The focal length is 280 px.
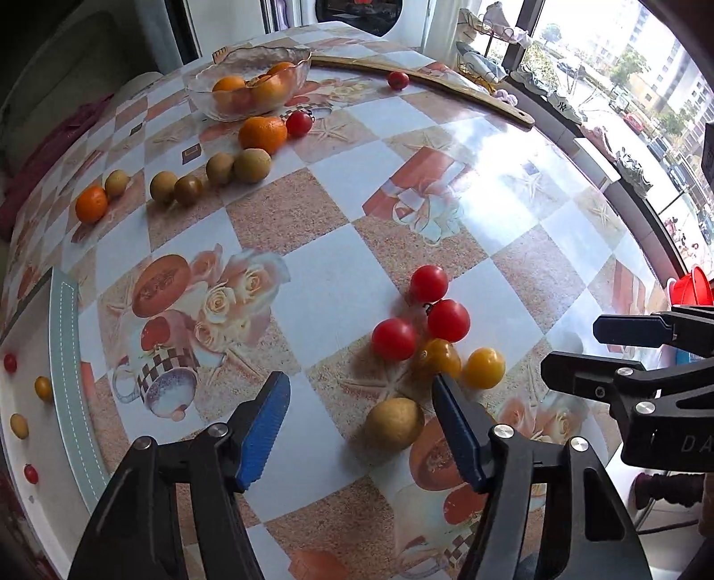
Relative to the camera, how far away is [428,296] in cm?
13.7

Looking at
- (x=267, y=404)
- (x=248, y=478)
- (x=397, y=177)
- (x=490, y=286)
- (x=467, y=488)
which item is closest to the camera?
(x=248, y=478)

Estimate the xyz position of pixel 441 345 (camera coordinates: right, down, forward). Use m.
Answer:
(0.038, 0.019, 0.123)

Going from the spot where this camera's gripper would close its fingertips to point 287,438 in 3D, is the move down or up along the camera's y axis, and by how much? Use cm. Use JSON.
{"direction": "down", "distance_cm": 3.2}

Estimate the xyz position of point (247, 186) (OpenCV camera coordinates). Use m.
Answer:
(-0.080, -0.085, 0.174)

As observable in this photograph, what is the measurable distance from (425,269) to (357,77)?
26.3cm

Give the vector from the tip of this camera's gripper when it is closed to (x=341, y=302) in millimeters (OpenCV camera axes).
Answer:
(-9, -36, 16)

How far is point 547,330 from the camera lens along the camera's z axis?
0.14 metres

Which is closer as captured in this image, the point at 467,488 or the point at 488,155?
the point at 467,488

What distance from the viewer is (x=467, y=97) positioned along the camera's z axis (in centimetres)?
22.1

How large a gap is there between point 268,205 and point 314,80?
19.9 centimetres

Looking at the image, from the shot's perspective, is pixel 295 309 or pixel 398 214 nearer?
pixel 295 309

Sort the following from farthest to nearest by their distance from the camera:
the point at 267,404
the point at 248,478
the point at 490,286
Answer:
the point at 490,286 > the point at 267,404 > the point at 248,478

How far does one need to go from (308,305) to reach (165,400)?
4.08 inches

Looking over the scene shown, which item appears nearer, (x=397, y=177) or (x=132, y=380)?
(x=132, y=380)

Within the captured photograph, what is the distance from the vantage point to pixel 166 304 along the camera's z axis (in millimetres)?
143

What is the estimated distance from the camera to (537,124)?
1.08 m

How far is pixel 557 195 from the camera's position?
184 millimetres

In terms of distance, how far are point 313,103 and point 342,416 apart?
0.876 feet

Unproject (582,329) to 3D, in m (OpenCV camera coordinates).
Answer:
(0.153, 0.017, 0.144)

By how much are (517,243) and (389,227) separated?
0.300ft

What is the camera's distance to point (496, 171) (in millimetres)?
188

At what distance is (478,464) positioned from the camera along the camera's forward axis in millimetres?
65

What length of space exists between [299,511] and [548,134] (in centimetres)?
180.4

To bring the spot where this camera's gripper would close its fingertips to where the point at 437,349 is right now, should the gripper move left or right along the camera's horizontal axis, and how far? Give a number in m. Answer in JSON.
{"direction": "right", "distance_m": 0.036}

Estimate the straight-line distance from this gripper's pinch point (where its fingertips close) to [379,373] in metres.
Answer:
0.01

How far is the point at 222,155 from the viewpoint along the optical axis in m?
0.16
